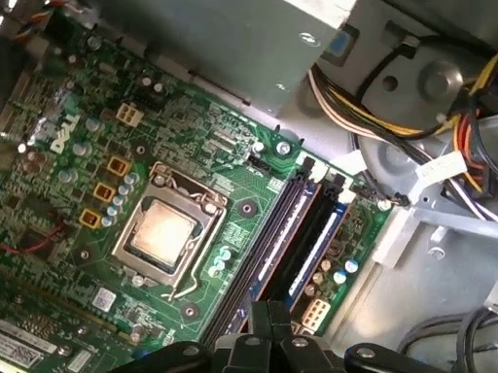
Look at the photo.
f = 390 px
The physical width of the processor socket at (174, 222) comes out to 5 cm.
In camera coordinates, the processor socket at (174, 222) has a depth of 24 cm.
